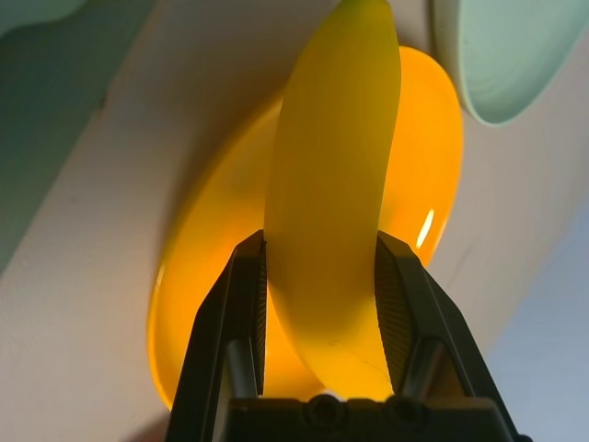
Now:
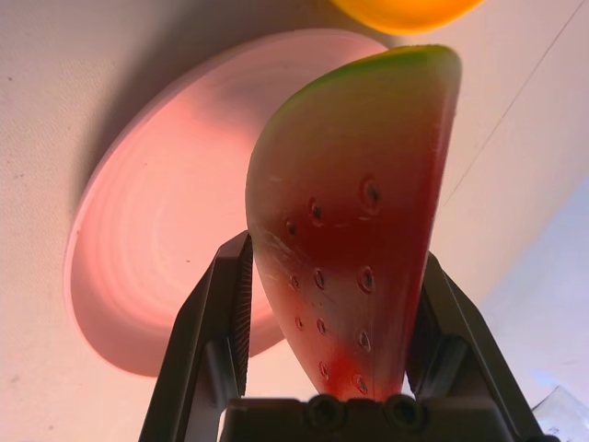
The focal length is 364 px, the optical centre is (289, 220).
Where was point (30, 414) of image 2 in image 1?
out of view
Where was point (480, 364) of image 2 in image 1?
on the gripper
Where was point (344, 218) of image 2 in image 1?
moved
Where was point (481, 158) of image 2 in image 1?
hidden
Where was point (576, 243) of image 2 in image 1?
out of view
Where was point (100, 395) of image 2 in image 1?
out of view
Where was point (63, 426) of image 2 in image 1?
out of view
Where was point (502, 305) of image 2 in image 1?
out of view
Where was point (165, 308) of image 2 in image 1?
out of view
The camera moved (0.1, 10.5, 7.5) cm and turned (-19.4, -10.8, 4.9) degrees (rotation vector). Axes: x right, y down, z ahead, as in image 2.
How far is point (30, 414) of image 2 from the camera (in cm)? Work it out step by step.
Same point in image 1: out of view, so can't triangulate
Estimated depth ≈ 20.2 cm
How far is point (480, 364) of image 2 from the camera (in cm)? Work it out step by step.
Same point in image 1: it moves with the camera, so can't triangulate
Estimated depth ≈ 7.2 cm
